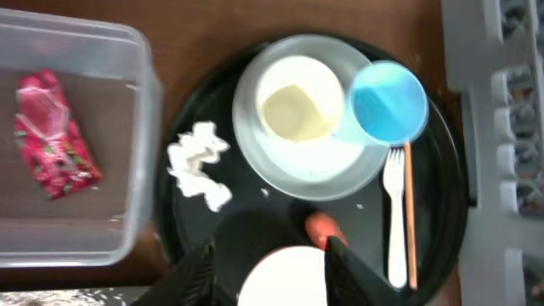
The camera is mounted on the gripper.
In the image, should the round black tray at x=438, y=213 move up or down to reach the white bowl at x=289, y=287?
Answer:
down
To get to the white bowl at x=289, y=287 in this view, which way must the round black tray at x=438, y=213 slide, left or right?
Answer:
left
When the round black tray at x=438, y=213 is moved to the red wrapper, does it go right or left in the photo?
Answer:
left
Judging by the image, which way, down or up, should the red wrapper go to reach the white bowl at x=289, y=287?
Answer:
down
